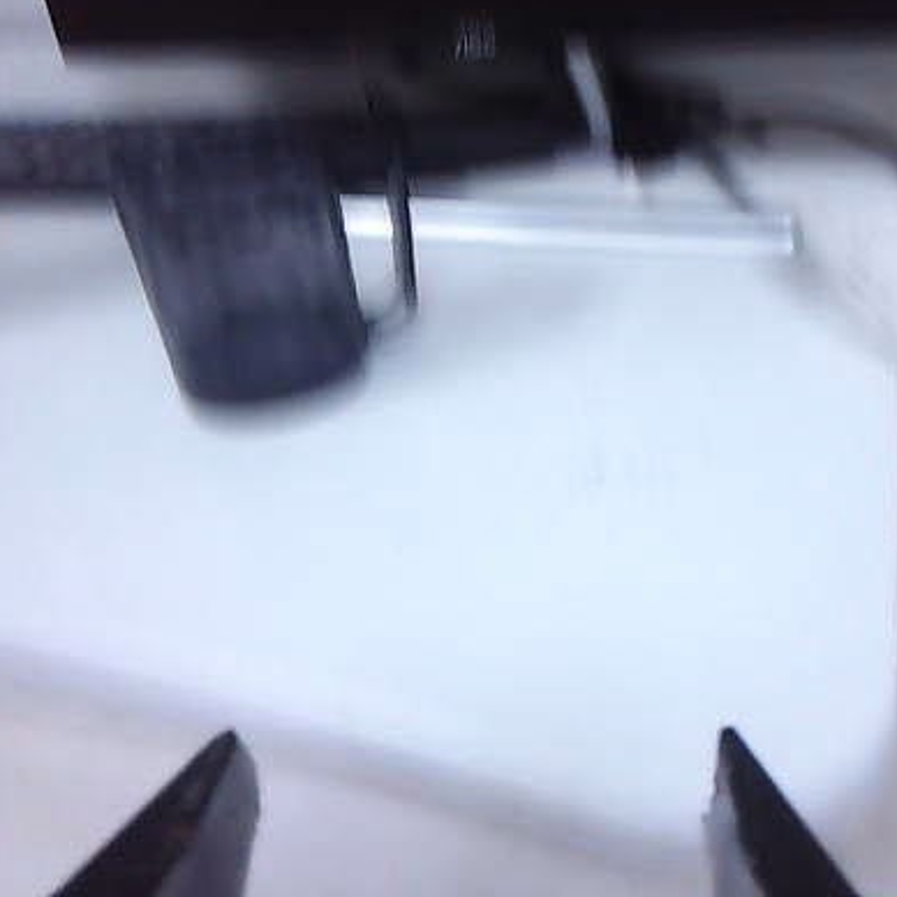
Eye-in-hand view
Operator: Side of the black cup with respect to the end effector: left or right?
Robot: left
Operator: Ignoring left-right and up-down, how far ahead of the fingers along the approach axis is the black cup (cm)? Round it.
Robot: 26 centimeters
